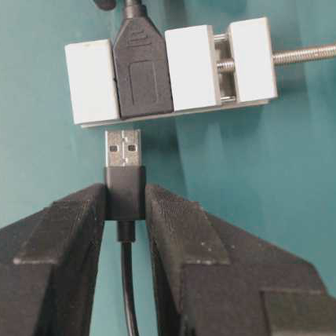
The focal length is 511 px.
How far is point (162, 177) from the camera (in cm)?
17.2
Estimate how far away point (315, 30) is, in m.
0.163
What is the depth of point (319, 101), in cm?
16.5
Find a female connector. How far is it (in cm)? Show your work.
Position in the image: (145, 67)
Edge pixels: (114, 61), (165, 54)
Apparent size = √((165 − 114)² + (61 − 54)²) = 51 px
True size ≈ 1.5 cm
Depth = focal length × true size ÷ apparent size = 511 × 1.5 ÷ 51 = 15.0 cm
